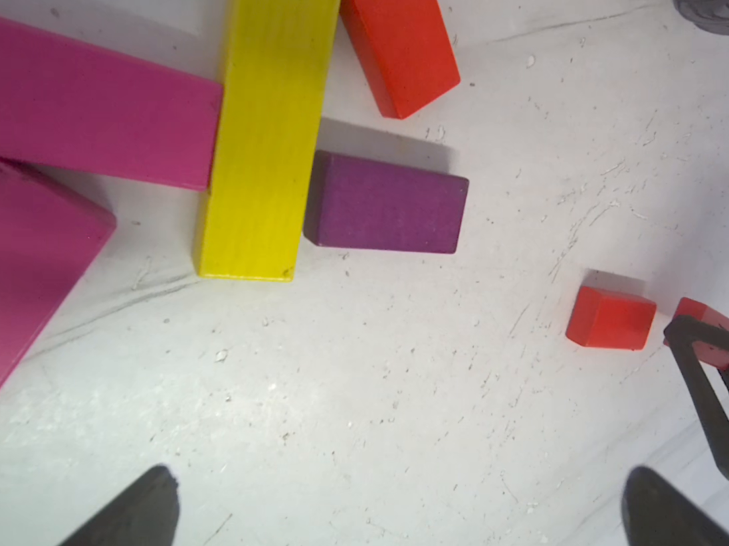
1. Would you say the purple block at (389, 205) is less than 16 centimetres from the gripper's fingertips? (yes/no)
Yes.
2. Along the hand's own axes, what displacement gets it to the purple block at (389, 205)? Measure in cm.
left: 0.6, then up: 2.7, then forward: 8.3
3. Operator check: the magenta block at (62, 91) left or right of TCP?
left
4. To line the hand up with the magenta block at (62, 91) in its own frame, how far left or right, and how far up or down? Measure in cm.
left: 7.9, then up: 7.0
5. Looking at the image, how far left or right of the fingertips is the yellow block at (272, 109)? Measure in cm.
left: 3.9
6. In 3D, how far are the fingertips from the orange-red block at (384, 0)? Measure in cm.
12.8
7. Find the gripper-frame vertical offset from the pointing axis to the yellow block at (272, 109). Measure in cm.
up: 6.1
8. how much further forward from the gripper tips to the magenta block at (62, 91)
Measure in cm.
4.5
